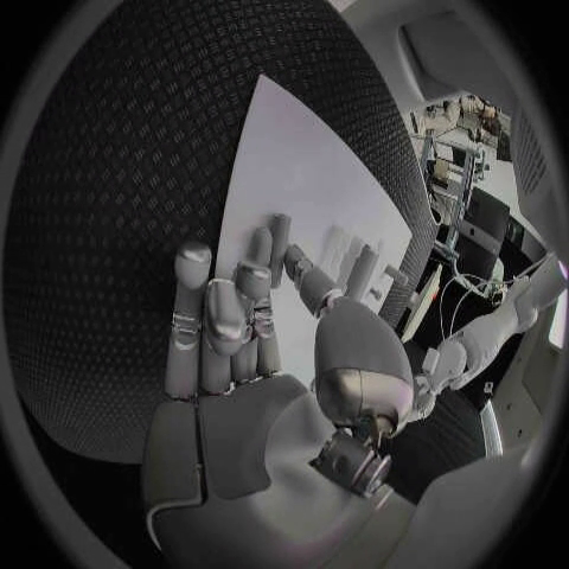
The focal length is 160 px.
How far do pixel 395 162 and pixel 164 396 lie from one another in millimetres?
404

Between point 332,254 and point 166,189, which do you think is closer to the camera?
point 166,189

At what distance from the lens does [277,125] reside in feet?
0.305

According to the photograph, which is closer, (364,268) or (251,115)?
(251,115)

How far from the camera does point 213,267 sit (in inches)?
4.63

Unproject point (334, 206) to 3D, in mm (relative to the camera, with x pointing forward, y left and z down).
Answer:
(147, -54, -62)

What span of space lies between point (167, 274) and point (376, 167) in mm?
241

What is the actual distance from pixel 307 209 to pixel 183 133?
0.108m

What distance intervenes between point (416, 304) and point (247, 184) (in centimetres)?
140.0

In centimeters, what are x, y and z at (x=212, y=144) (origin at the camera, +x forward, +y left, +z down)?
(8.5, 4.5, -7.5)

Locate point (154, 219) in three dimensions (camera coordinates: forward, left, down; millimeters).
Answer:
(85, 86, -35)

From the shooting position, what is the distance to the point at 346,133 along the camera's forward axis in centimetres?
12.1

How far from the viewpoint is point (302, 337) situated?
0.210m

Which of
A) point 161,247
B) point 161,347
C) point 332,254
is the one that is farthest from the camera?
point 332,254

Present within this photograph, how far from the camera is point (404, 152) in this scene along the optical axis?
6.92 inches

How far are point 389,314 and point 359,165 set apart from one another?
17.36 inches

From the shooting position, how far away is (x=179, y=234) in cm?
9.8

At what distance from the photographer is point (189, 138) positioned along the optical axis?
7.6 cm

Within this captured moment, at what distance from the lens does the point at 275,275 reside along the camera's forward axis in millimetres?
126

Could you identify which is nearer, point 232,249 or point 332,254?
point 232,249

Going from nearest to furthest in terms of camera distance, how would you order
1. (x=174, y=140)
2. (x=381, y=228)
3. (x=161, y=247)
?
(x=174, y=140), (x=161, y=247), (x=381, y=228)

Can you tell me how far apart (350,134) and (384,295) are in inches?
11.99

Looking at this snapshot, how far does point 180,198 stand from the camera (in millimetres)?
89
